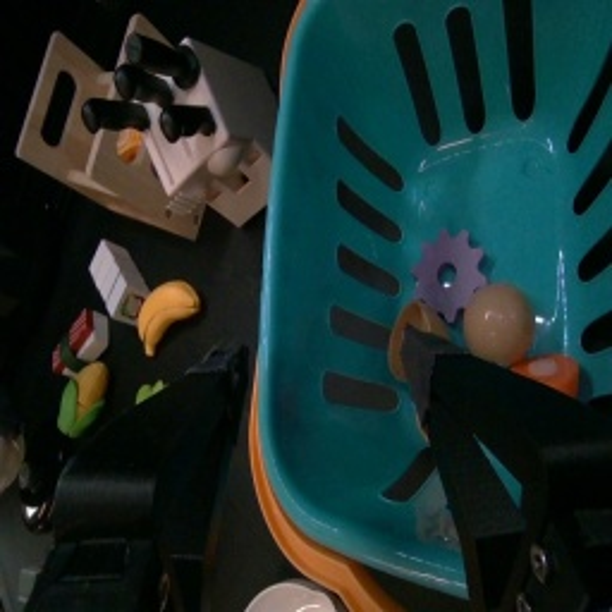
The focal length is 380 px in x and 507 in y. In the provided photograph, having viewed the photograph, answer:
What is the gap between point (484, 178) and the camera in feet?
0.865

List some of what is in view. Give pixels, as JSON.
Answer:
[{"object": "basket", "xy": [359, 266]}, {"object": "orange ball", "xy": [498, 323]}, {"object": "purple gear", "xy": [448, 271]}]

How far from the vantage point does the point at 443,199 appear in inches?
10.84

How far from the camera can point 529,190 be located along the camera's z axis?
248 millimetres

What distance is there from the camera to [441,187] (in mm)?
278

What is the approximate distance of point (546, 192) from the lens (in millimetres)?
242

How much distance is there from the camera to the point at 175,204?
387 mm

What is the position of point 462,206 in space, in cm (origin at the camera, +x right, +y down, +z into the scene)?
(11.1, -5.2, 26.8)

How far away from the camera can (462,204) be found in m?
0.268

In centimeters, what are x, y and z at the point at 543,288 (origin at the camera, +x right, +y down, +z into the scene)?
(14.8, -0.8, 23.4)

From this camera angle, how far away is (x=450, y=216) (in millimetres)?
271
